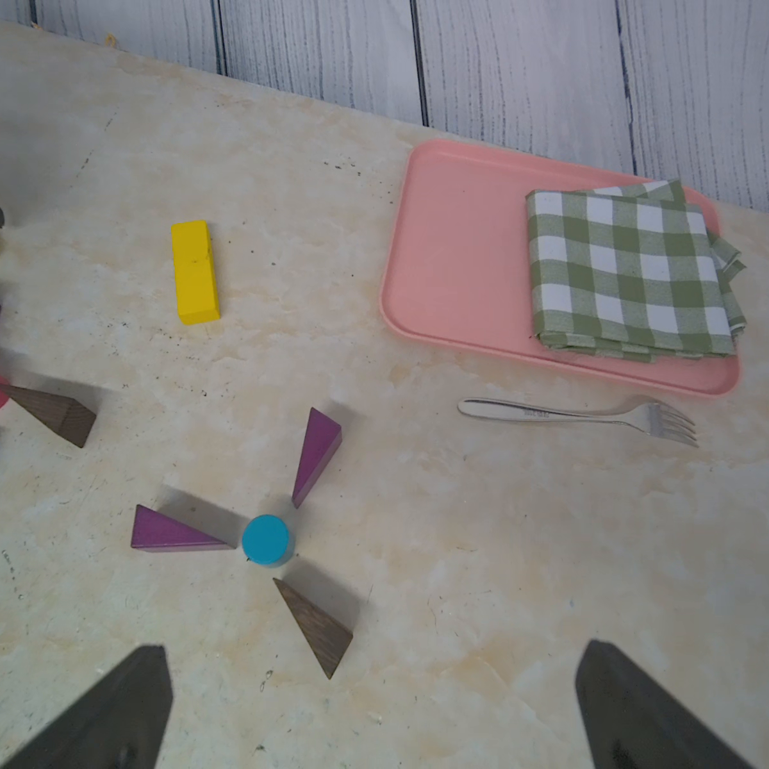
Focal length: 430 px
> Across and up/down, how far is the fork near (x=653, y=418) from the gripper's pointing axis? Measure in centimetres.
21.5 cm to the right; 7.0 cm down
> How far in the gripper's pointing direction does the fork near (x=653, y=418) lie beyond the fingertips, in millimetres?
241 mm
